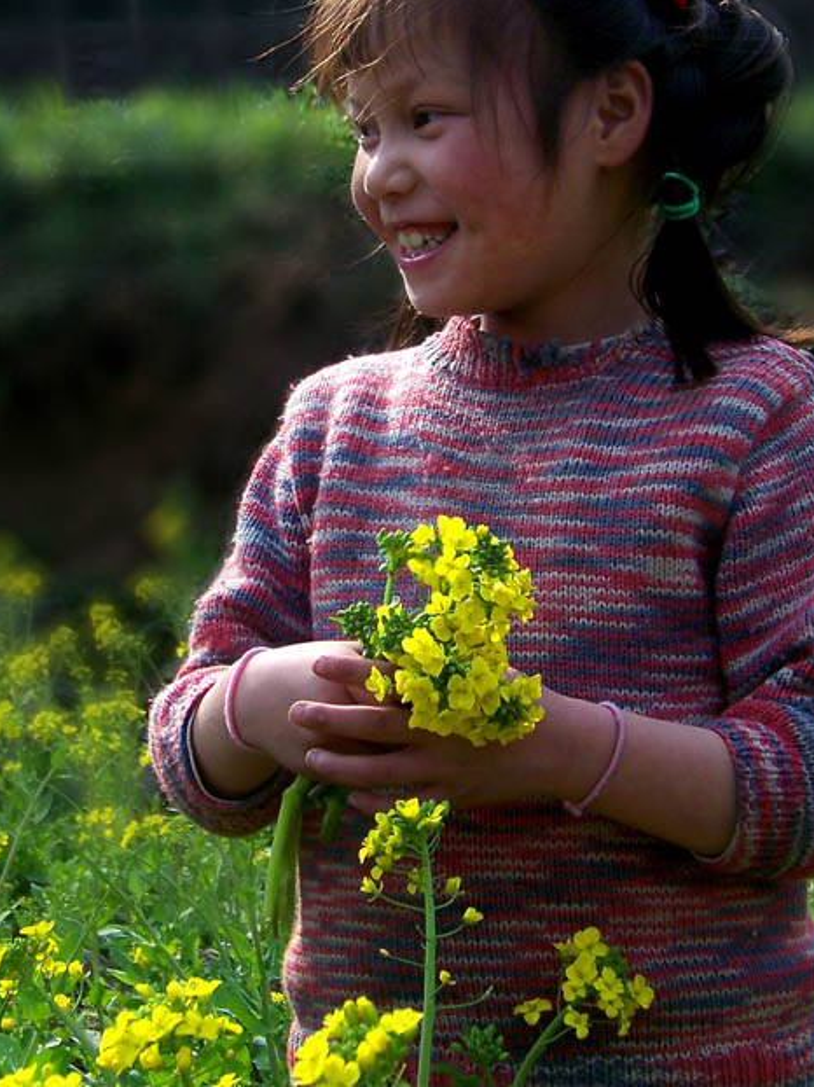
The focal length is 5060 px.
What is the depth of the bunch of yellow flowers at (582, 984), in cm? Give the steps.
Endpoints: (604, 937), (528, 1025)
Actual size ~ 5.0 cm
Apparent size = sqrt((604 - 528)**2 + (1025 - 937)**2) = 116 px
Depth = focal length * actual size / apparent size = 5060 * 5.0 / 116 = 218.1 cm
